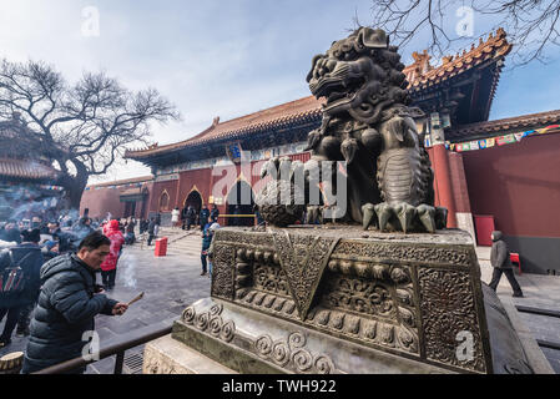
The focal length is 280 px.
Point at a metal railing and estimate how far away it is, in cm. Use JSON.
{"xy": [107, 353], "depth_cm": 143.4}
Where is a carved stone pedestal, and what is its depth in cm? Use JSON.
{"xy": [349, 304], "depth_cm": 150.6}
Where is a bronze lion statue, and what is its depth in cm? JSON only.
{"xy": [371, 135], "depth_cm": 198.0}
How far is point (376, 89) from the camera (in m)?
2.073
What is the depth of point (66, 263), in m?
2.114
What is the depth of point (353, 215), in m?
2.430
